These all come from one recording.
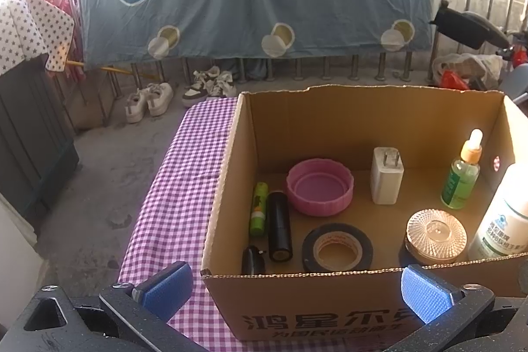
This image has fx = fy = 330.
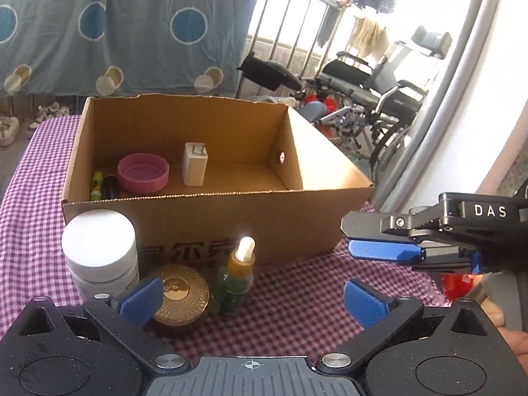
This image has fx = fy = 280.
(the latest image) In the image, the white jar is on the left.
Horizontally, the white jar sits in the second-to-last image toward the right.
